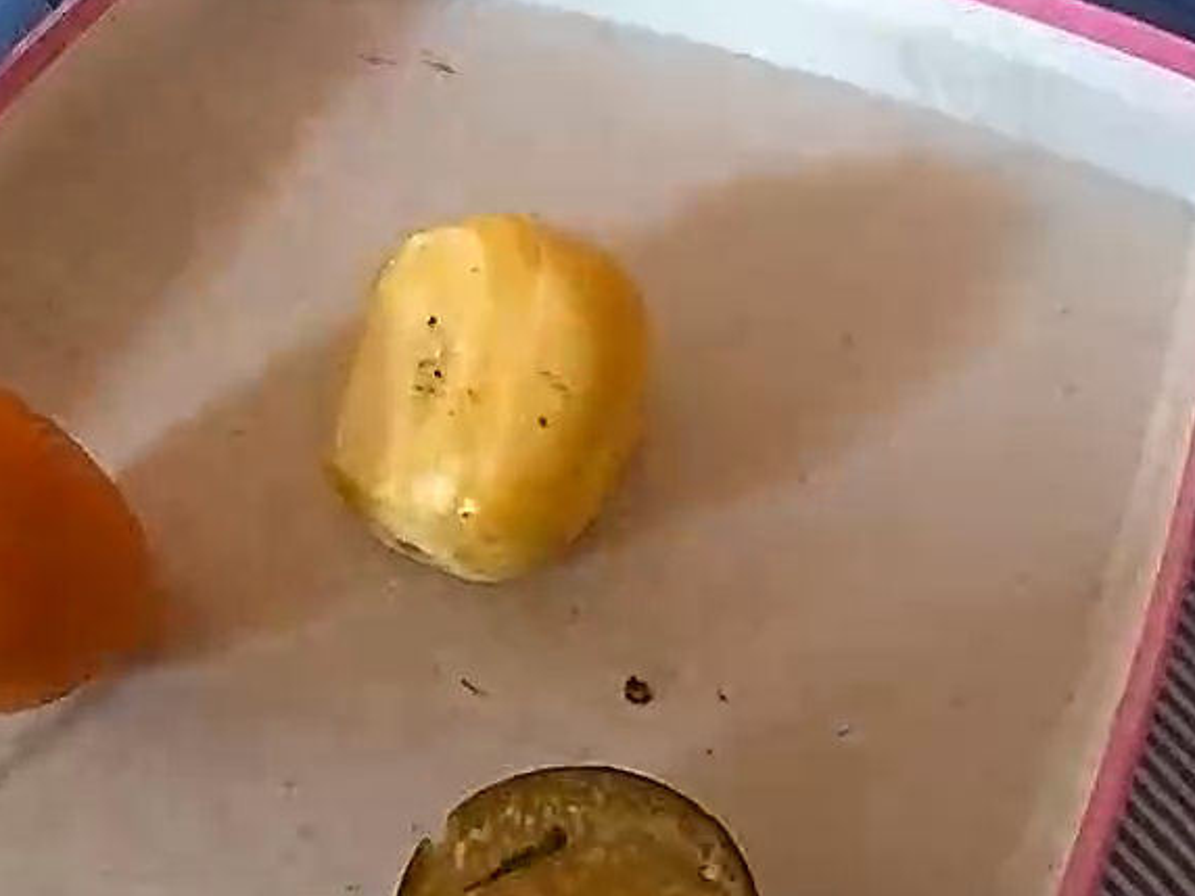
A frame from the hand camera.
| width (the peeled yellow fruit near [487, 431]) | 3.8 cm |
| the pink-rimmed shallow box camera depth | 18.9 cm |
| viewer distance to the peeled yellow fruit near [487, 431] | 14.9 cm |
